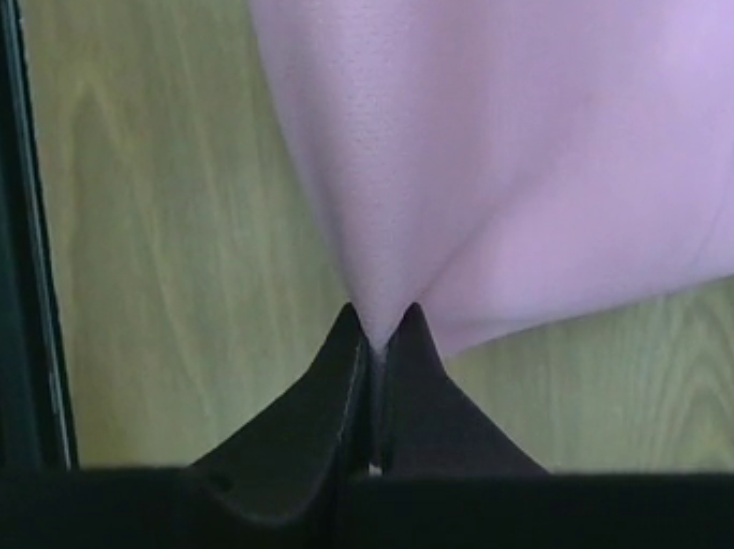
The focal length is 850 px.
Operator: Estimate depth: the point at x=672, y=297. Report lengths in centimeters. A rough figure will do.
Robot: Approximately 24 centimeters.
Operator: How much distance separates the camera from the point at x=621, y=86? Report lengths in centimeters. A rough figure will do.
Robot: Somewhere near 19 centimeters.
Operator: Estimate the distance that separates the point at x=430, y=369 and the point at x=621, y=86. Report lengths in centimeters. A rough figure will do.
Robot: I'd say 11 centimeters.
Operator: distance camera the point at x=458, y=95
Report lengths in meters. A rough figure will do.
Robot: Approximately 0.15 meters.
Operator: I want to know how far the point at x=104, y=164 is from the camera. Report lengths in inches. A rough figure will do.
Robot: It's 10 inches away.
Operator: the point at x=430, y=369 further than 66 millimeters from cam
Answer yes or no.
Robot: Yes
